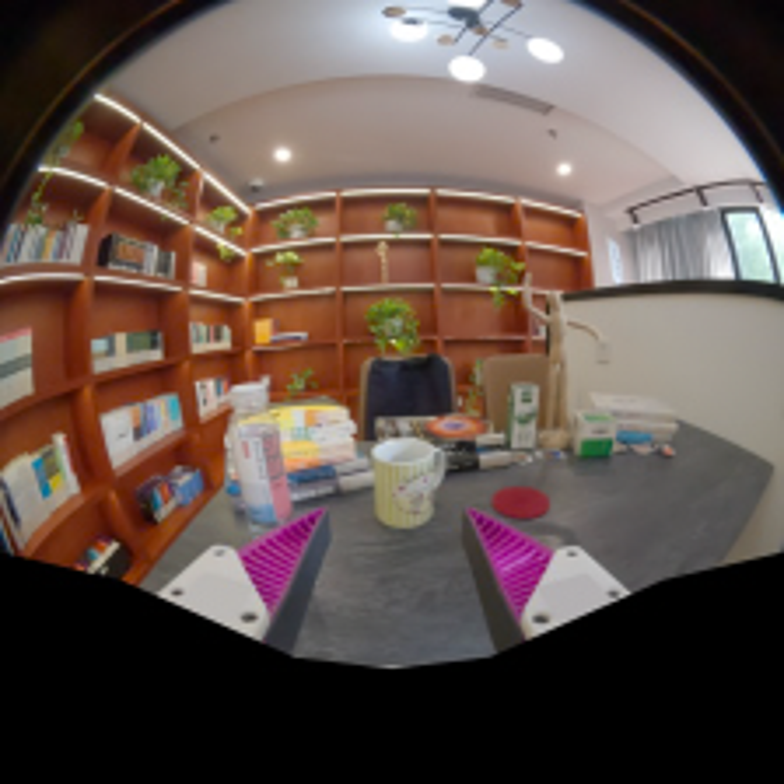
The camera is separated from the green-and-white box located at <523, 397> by 50.0 centimetres.
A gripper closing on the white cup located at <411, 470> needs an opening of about 8.0 centimetres.
